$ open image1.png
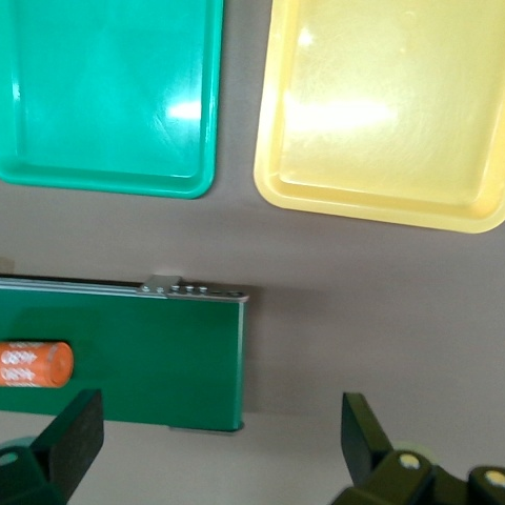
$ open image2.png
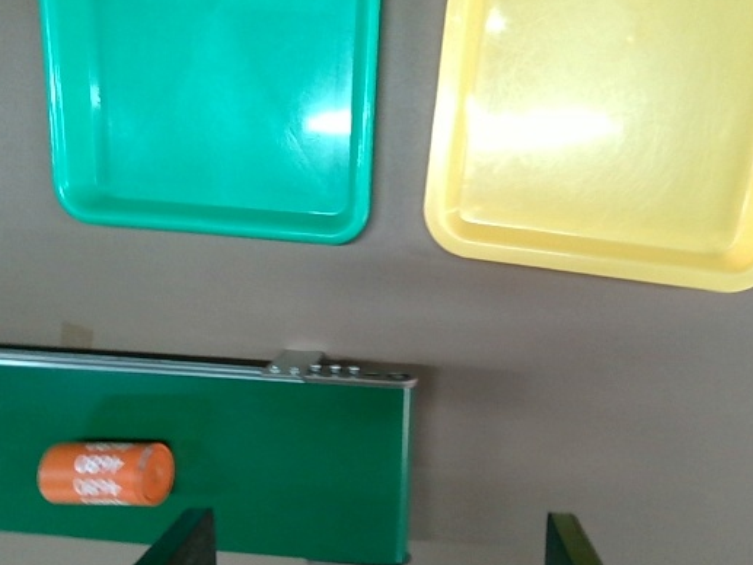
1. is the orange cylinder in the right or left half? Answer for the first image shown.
Left.
